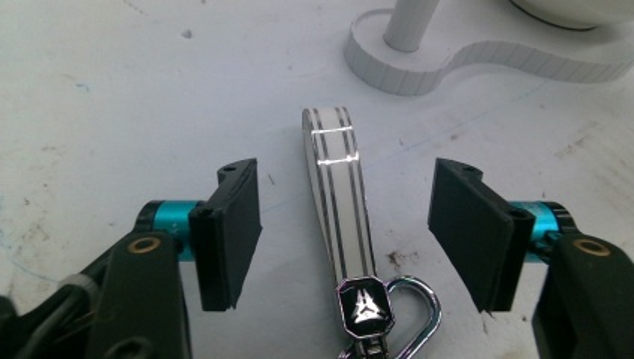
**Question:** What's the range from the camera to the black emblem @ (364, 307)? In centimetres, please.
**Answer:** 9.8 cm

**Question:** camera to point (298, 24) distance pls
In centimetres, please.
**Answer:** 19.4 cm

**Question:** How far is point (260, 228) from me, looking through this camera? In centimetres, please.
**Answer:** 11.6 cm

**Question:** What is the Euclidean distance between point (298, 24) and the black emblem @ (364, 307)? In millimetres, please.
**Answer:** 164 mm

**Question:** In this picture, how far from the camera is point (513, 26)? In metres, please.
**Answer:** 0.206 m

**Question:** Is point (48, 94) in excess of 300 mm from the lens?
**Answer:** nope

